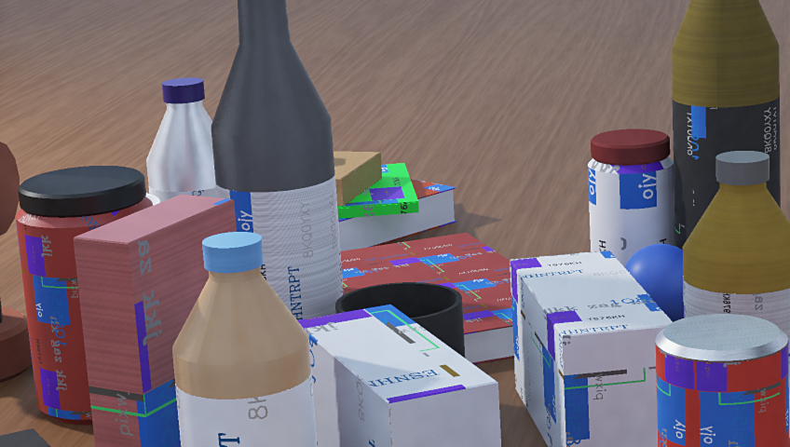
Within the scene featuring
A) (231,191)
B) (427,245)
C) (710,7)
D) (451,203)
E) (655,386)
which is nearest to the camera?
(655,386)

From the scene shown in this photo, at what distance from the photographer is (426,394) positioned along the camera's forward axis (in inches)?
38.87

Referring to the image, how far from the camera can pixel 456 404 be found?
0.994 m

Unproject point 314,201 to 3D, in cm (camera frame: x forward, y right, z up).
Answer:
(120.6, -5.0, 1.4)

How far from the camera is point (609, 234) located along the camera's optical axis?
4.647ft

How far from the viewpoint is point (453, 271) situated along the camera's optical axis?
4.753ft

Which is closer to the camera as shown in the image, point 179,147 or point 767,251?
point 767,251

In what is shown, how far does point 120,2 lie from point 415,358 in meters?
2.150

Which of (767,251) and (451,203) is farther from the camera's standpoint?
(451,203)

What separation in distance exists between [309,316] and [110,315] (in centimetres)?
22.5

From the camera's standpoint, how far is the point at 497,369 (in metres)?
1.303

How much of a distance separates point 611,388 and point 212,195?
0.401 m

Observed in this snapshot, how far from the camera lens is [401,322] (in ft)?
3.621

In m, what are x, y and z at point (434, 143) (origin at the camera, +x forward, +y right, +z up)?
(1.976, 0.040, 0.081)

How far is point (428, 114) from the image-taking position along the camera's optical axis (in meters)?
2.120

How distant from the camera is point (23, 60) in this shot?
2613 millimetres

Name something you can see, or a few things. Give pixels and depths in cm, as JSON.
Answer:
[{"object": "box", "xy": [585, 350], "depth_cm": 108.9}]

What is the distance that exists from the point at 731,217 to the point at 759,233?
18 mm
